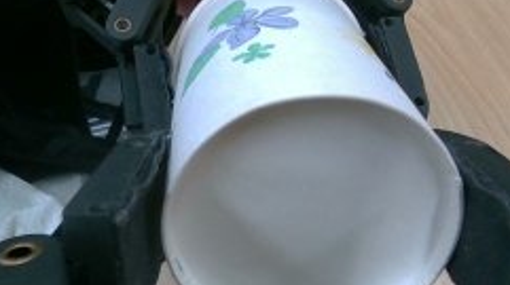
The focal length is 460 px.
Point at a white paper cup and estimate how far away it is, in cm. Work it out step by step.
Position in the image: (314, 188)
Opposite edges: (165, 248), (398, 87)
Size in the image = √((398 - 165)² + (248 - 87)²) = 283 px
Real size ≈ 4.8 cm
Distance = focal length · real size / size in the image = 460 · 4.8 / 283 = 7.8 cm
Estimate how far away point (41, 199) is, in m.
0.298
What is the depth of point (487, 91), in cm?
31.1
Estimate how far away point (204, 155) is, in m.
0.074
